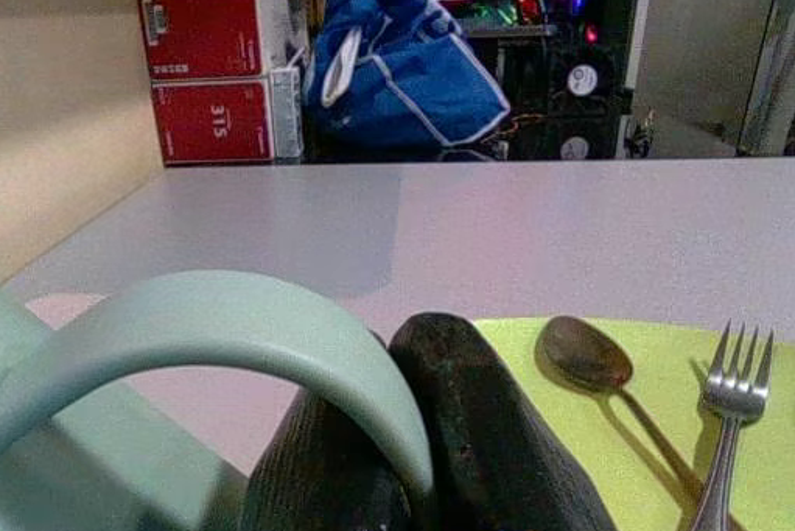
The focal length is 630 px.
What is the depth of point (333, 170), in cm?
76.5
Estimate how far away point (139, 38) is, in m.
0.816
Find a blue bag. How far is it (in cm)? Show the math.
Location: (403, 49)
Endpoints: (315, 42), (500, 88)
Span in pixels = sqrt((500 - 315)^2 + (88 - 42)^2) = 191 px
Actual span: about 26.7 cm
Distance from the camera = focal length * actual span / span in pixels = 630 * 26.7 / 191 = 88.1 cm
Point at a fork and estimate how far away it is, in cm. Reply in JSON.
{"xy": [714, 494], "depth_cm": 22.0}
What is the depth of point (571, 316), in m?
0.345
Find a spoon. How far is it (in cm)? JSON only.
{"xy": [629, 400], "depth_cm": 28.2}
